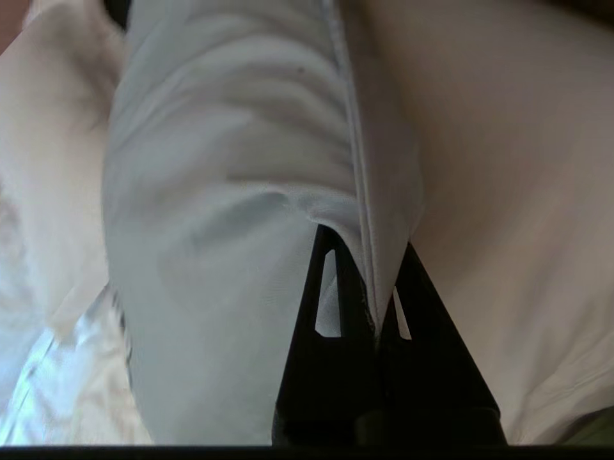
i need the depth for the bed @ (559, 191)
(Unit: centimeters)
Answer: 23 centimeters
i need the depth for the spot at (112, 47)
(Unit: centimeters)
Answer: 102 centimeters
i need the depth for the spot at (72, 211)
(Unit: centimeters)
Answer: 79 centimeters
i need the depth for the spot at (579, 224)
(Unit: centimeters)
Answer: 23 centimeters
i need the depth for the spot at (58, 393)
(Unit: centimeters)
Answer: 96 centimeters
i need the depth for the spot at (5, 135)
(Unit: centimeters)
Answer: 93 centimeters
